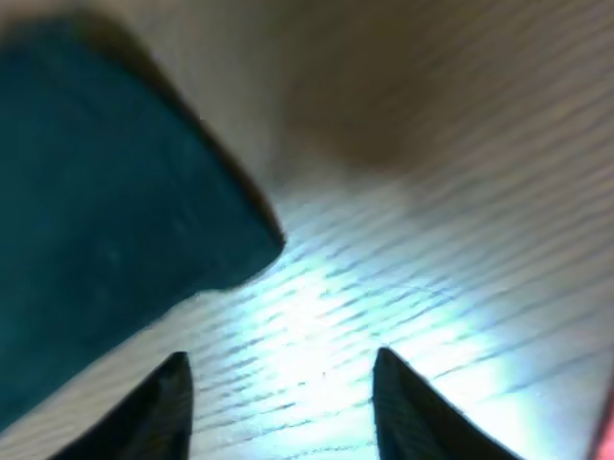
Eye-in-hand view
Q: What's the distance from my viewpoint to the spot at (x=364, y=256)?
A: ~13.7 cm
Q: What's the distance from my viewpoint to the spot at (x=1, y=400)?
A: ~18.1 cm
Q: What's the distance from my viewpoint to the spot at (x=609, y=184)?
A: ~12.0 cm
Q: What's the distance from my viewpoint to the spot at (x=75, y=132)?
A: ~13.8 cm
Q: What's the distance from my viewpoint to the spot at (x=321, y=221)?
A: ~13.5 cm
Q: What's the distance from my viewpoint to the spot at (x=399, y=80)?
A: ~12.0 cm
